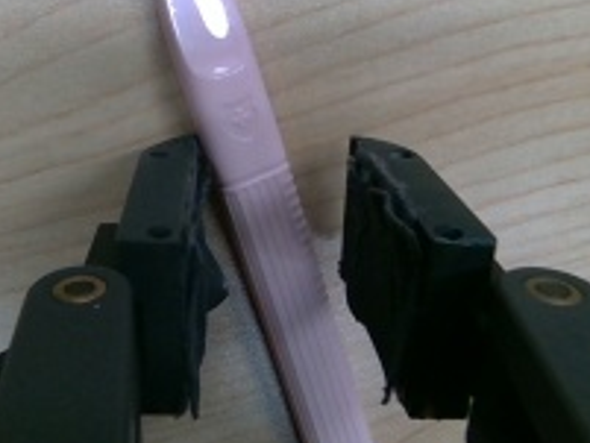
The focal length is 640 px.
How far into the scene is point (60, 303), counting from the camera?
The camera is 65 mm from point (60, 303).

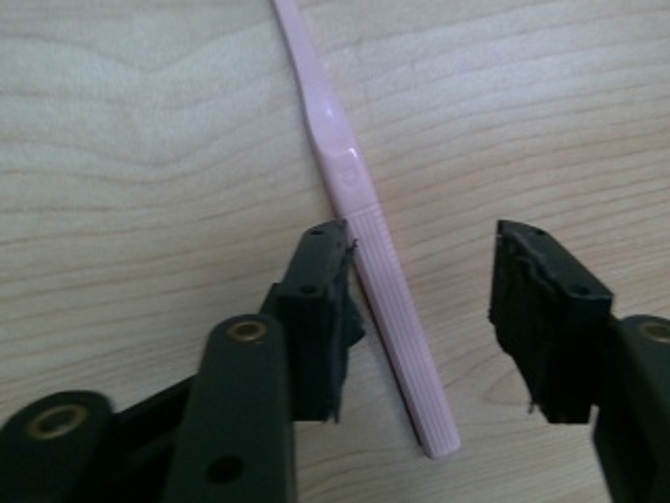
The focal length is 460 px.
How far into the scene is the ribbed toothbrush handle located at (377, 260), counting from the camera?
The camera is 133 mm from the ribbed toothbrush handle located at (377, 260).

